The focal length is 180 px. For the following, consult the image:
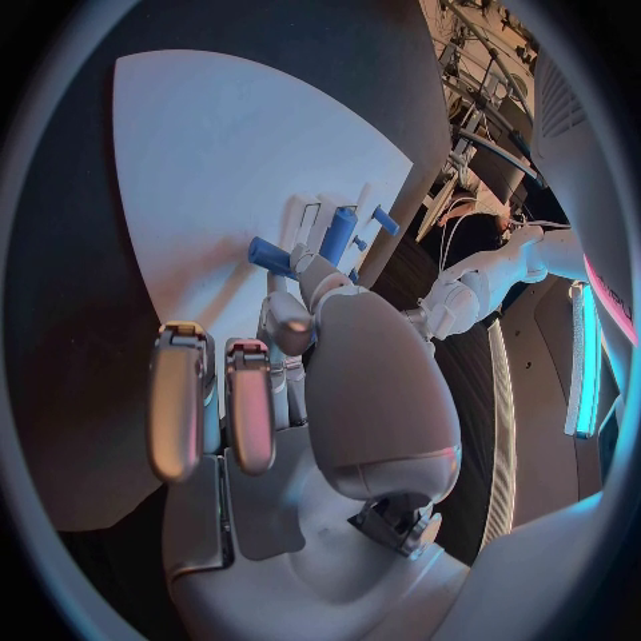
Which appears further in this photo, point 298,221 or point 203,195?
point 298,221

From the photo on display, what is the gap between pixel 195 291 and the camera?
4.30 inches

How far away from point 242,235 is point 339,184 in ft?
0.345

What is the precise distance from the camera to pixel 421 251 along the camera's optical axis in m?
2.057

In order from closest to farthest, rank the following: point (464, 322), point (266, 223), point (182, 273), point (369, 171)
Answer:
1. point (182, 273)
2. point (266, 223)
3. point (369, 171)
4. point (464, 322)

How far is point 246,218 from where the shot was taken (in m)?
0.108

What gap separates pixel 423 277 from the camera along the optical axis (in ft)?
6.125

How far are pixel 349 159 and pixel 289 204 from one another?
0.072 metres

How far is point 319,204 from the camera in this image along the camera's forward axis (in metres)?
0.136

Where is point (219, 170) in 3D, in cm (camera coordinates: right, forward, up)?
(-5.0, 7.4, 6.3)

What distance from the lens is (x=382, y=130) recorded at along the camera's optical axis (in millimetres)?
144

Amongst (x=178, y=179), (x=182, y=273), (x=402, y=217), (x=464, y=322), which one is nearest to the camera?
(x=178, y=179)

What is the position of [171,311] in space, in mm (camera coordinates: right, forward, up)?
(-98, 100, 4)

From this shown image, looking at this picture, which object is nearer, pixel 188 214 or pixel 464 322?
pixel 188 214

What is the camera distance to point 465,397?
52.38 inches

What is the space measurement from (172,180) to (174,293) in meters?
0.058

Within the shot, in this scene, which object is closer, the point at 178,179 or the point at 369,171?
the point at 178,179

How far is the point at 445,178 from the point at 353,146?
1748mm

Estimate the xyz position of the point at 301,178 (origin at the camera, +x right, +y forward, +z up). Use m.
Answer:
(-0.011, 0.120, 0.085)

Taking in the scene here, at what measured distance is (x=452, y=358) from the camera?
1.483m

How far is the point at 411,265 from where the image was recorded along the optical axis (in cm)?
187.2

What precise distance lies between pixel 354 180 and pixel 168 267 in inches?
7.12

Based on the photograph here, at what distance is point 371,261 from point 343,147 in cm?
37.6
